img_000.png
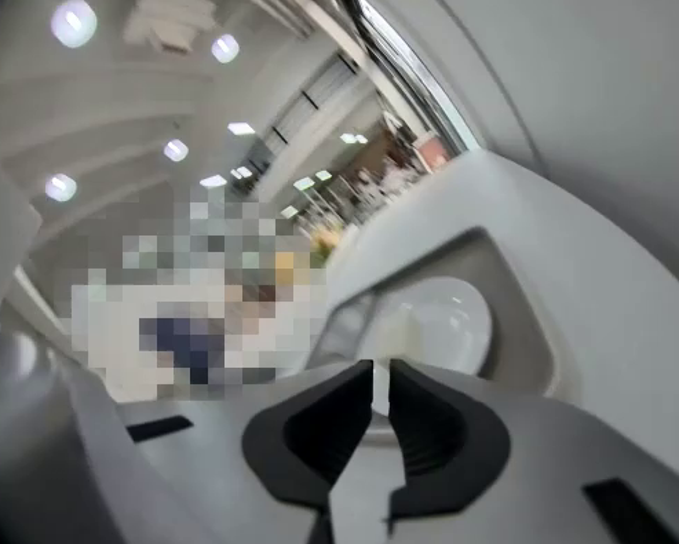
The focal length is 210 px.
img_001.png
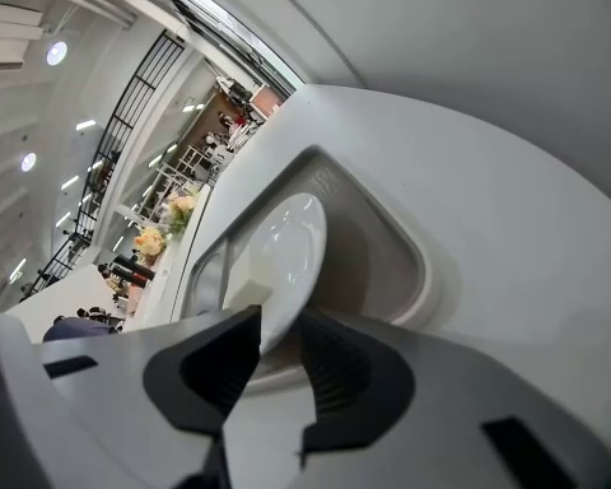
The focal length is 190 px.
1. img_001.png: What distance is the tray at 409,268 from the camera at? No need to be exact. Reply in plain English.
Estimated at 4 inches.
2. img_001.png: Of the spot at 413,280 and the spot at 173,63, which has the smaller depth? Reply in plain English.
The spot at 413,280, by the look of it.
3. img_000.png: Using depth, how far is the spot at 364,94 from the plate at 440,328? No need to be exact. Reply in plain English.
Roughly 212 inches in a straight line.
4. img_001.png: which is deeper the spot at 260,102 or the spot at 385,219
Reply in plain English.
the spot at 260,102
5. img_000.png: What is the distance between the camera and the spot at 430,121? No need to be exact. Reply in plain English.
The spot at 430,121 sits about 96 inches away.
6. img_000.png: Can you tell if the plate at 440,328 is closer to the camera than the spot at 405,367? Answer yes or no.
No
